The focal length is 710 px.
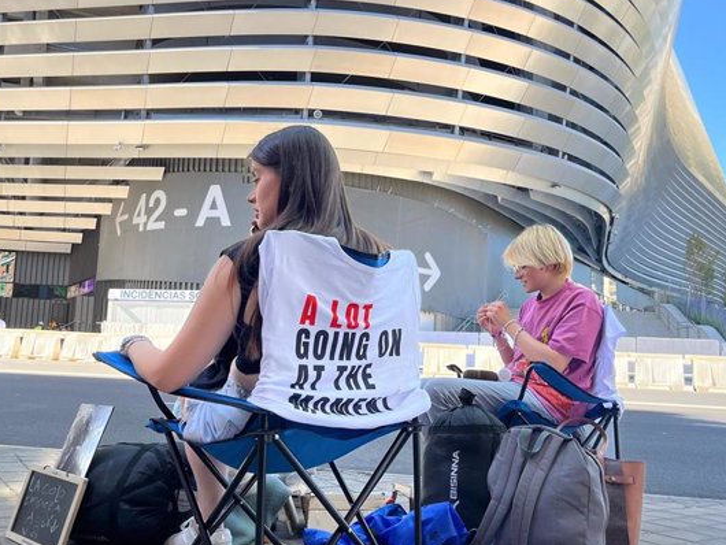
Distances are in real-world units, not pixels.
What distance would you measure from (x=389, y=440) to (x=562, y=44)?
23.6 m

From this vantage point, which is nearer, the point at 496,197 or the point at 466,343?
the point at 466,343

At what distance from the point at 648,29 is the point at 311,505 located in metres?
35.1

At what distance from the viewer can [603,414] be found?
343 centimetres

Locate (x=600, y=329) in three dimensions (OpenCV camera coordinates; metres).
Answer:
(1.13, 0.27, 3.36)

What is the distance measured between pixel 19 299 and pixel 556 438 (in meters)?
41.2

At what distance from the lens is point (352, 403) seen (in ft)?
7.31

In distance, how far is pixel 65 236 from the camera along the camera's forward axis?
3442 cm

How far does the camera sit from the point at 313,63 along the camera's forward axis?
24.8 metres

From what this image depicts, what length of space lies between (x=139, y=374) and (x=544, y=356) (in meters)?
1.85

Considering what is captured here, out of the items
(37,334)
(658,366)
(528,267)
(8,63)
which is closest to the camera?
(528,267)

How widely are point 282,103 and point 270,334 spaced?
24.1m

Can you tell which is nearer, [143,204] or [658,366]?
[658,366]

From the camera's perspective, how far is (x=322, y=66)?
24890 mm

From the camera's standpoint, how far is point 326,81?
26.6m

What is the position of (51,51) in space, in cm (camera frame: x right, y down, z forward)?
(-1216, -864, 2758)

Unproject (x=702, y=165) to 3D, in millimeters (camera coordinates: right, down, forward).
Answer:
(35624, -11299, 73739)

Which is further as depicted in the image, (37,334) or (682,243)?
(682,243)

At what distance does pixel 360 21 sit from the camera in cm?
2447

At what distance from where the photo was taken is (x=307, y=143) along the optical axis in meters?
2.39

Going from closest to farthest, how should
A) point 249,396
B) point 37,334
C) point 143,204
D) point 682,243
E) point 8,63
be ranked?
1. point 249,396
2. point 37,334
3. point 8,63
4. point 143,204
5. point 682,243

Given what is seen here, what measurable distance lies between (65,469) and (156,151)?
25.9 m

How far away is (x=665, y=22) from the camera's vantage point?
117 ft
